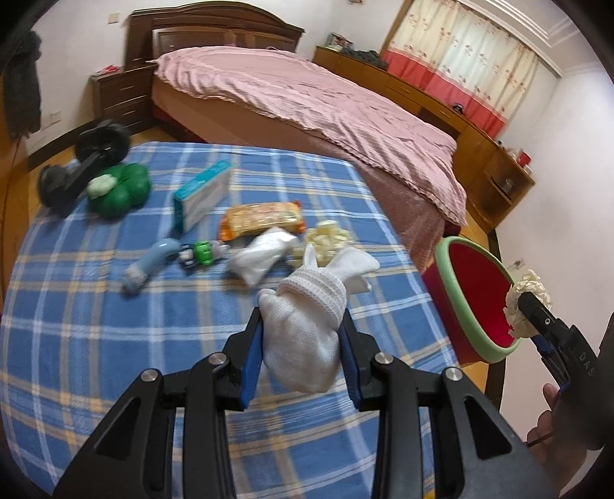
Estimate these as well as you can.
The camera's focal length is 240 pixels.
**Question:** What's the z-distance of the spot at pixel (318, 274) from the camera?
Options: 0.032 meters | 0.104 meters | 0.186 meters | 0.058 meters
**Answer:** 0.104 meters

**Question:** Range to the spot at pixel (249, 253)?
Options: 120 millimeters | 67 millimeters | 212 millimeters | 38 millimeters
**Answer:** 212 millimeters

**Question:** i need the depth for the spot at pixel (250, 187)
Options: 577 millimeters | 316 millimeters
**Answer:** 316 millimeters

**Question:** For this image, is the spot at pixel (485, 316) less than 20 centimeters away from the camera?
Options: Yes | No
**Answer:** No

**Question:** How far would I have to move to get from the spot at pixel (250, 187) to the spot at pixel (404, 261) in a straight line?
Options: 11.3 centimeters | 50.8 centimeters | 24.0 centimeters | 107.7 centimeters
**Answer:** 24.0 centimeters

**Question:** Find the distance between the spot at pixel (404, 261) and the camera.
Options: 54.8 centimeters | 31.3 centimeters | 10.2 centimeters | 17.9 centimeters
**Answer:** 31.3 centimeters

